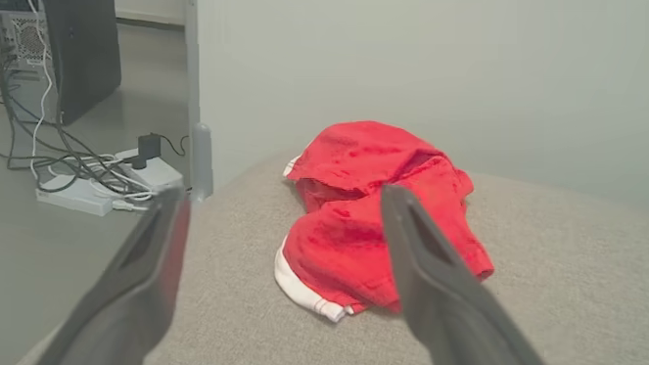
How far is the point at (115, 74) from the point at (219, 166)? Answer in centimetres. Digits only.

119.8

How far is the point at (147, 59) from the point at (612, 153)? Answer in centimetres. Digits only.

224.6

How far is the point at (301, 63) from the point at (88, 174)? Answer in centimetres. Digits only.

70.0

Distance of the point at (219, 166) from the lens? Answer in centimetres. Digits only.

99.0

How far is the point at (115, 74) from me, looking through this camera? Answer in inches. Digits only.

75.4

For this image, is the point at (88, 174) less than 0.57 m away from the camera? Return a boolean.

False

